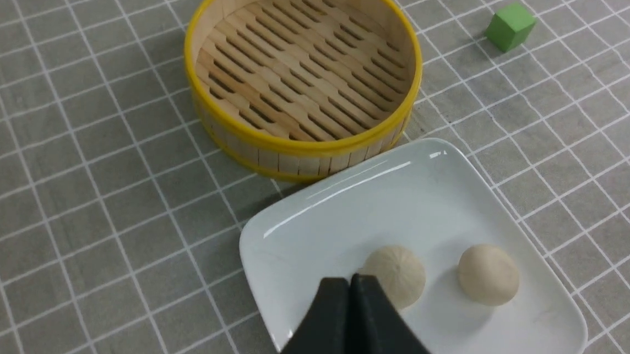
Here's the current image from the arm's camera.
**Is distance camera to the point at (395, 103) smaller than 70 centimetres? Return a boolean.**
true

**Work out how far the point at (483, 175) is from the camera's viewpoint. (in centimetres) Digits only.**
49.2

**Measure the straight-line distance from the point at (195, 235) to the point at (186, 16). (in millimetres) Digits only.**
261

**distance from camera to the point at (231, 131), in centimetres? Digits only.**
43.0

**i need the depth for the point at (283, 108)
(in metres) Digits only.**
0.483

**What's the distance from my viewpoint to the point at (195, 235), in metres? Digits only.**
0.446

